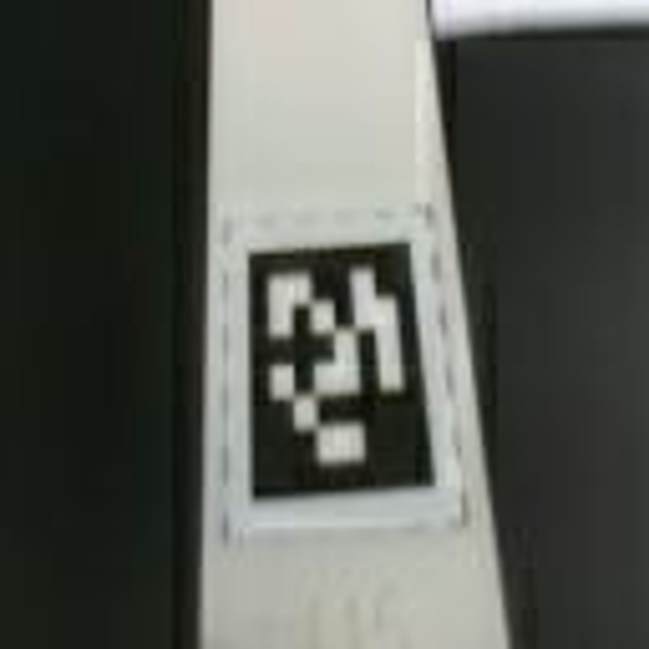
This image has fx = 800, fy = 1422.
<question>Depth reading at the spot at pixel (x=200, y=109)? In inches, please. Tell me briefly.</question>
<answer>It's 8.5 in away.</answer>
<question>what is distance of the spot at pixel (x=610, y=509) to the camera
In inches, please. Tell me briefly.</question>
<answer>The spot at pixel (x=610, y=509) sits about 8.1 in away.</answer>
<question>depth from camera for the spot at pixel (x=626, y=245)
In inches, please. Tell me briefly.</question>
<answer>It's roughly 8.5 in from the lens.</answer>
